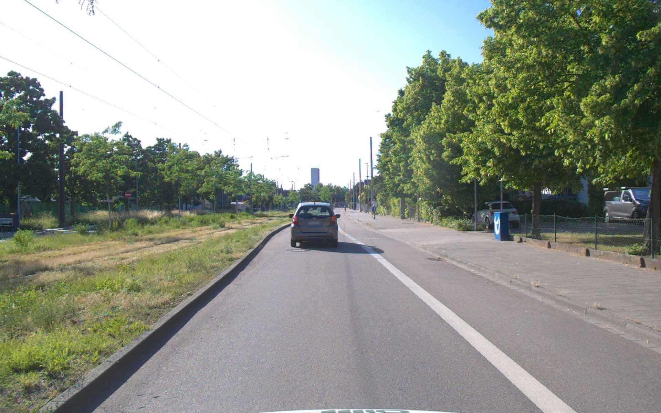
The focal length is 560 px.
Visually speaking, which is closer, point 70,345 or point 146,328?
point 70,345

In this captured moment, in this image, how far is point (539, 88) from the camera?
13047mm

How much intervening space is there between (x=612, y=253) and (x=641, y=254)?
61 centimetres

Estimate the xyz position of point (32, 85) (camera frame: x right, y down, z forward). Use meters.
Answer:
(-26.16, -9.67, 47.88)

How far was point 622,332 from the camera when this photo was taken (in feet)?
21.9

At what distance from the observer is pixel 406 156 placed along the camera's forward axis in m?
36.9

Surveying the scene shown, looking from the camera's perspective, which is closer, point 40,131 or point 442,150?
point 442,150

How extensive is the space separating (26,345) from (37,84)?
50084 mm

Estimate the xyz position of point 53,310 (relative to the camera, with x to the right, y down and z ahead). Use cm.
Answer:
(-339, 124, 668)

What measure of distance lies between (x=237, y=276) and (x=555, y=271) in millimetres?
6544

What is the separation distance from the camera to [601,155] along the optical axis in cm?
1250

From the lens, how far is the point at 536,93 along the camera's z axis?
1297 cm

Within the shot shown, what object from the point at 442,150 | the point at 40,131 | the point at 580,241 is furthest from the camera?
the point at 40,131

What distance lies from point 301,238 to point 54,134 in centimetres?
3884

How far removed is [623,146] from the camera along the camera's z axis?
1088cm

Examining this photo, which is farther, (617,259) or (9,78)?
(9,78)

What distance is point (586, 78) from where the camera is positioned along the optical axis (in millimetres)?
12137

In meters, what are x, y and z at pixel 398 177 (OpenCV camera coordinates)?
(4.37, -1.73, 39.09)

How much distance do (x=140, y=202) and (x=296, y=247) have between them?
197 feet

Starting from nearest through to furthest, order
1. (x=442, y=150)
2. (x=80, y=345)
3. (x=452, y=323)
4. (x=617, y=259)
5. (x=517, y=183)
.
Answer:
1. (x=80, y=345)
2. (x=452, y=323)
3. (x=617, y=259)
4. (x=517, y=183)
5. (x=442, y=150)

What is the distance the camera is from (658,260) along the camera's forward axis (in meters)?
11.1

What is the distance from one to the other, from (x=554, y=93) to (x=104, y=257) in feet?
41.8

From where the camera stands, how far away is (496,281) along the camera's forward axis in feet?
36.8
